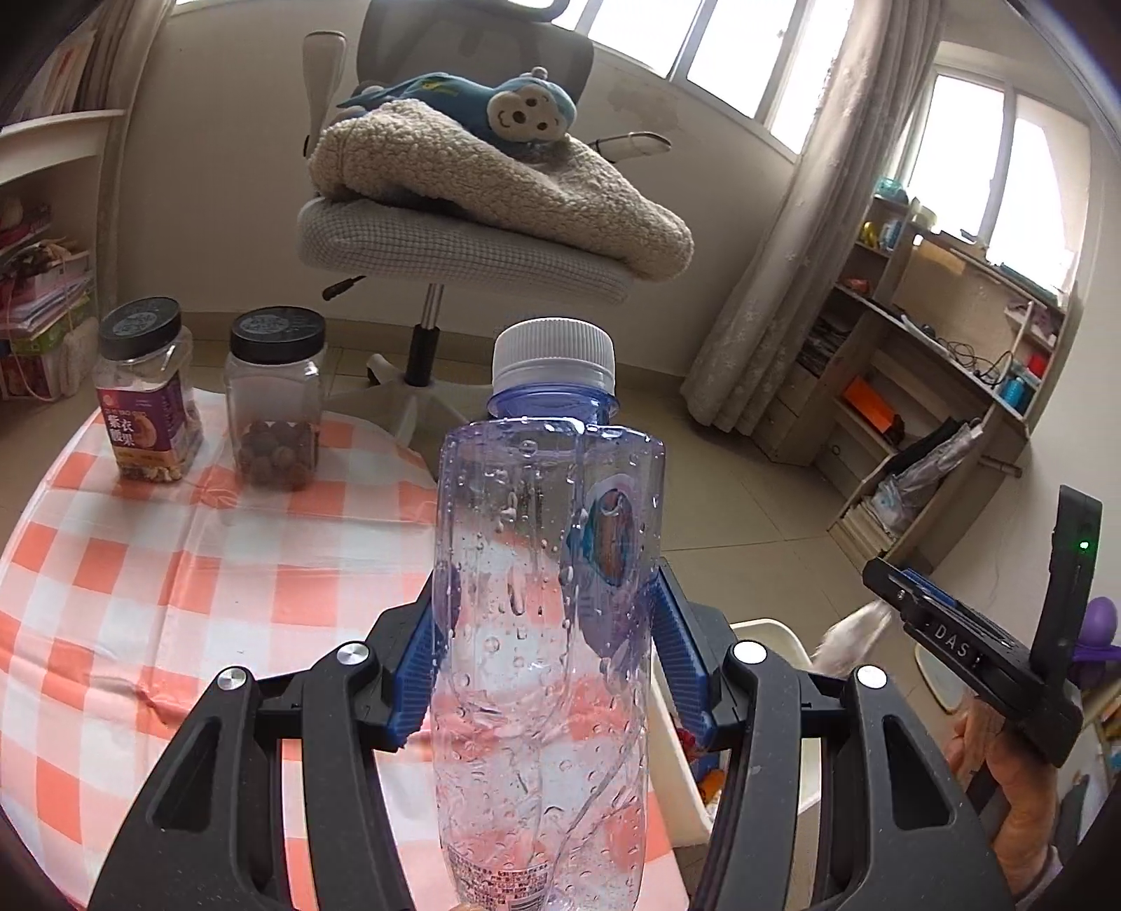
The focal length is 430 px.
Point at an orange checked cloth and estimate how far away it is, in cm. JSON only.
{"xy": [208, 602], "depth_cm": 25.2}
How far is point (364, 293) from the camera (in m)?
1.10
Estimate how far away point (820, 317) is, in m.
1.33
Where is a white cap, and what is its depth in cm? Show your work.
Position in the image: (551, 349)
Edge pixels: (493, 355), (614, 356)
Apparent size = √((614 - 493)² + (356 - 355)²) = 121 px
Actual size ≈ 3.3 cm
Distance = focal length × actual size / apparent size = 430 × 3.3 / 121 = 11.7 cm
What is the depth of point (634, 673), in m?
0.10
